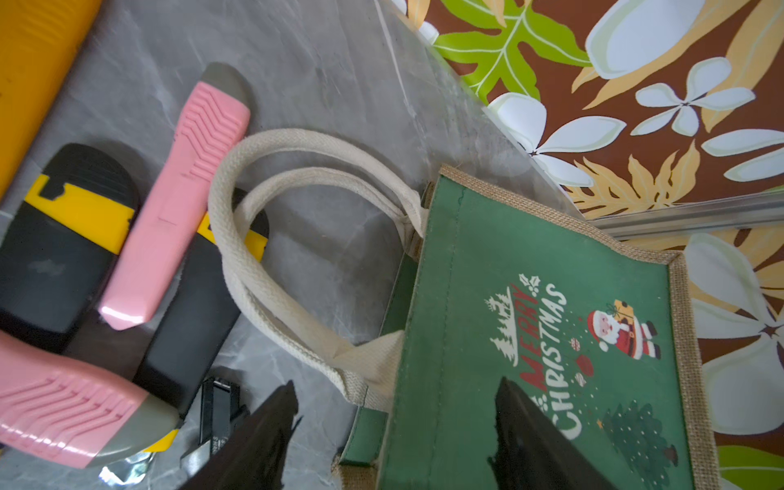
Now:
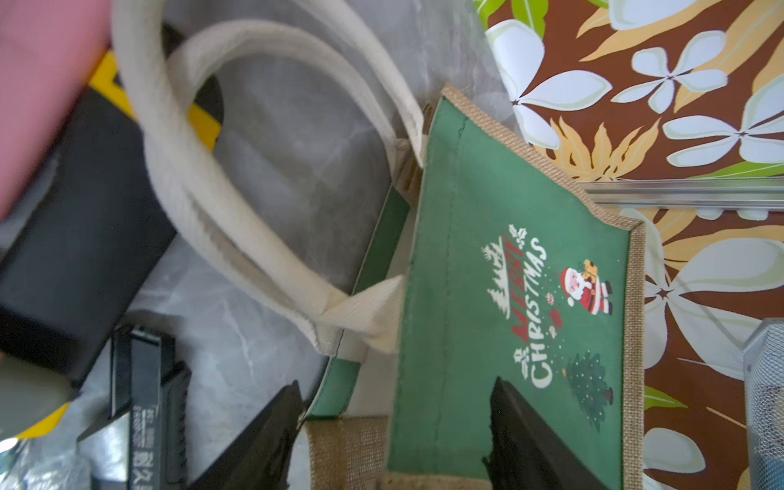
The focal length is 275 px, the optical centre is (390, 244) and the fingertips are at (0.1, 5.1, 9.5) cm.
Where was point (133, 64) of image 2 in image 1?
[216, 218]
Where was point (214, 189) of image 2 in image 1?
[256, 278]
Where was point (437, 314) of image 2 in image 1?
[433, 362]
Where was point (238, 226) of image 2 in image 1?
[271, 299]
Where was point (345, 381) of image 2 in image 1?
[375, 430]
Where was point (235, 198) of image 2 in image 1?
[269, 281]
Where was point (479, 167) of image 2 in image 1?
[479, 227]
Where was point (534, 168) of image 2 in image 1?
[539, 218]
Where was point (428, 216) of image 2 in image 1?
[426, 278]
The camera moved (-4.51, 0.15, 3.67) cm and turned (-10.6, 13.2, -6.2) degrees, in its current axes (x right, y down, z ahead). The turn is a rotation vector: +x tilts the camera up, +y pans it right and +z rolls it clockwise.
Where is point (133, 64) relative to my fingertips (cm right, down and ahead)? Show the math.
In image 1: (216, 218)
Lens distortion: small, but non-square pixels can throw off triangulation
Estimated depth ≈ 8.0 cm
Right of the camera ≈ -7.5 cm
Down from the camera ≈ -4.9 cm
Offset = (right, down, depth) - fingertips = (-7.5, -4.9, 8.0) - (0.1, 5.1, 9.5) = (-7.6, -10.0, -1.5) cm
Between the fingers? no
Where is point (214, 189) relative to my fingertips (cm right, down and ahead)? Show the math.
In image 1: (256, 278)
Lens distortion: small
Corrected for the turn = (256, 278) rotated by (10.6, -13.2, 6.2) degrees = (165, 207)
Shift in x = 165 - 214 = -49 px
Pixels from centre = 165 - 390 = -225 px
Depth = (focal length × move right - pixels from centre × move ahead) / shift = (275 × (-4.51) - (-225) × 3.67) / (-49) = (-1240.25 - (-825.75)) / (-49) = -414.5 / (-49) = 8.5 cm
Right of the camera = (x - centre x) × depth / focal length = (214 - 390) × 8.5 / 275 = -5.4 cm
Down from the camera = (y - centre y) × depth / focal length = (189 - 244) × 8.5 / 275 = -1.7 cm
Offset = (right, down, depth) - fingertips = (-5.4, -1.7, 8.5) - (0.1, 5.1, 9.5) = (-5.5, -6.8, -1.0) cm
Between the fingers? no
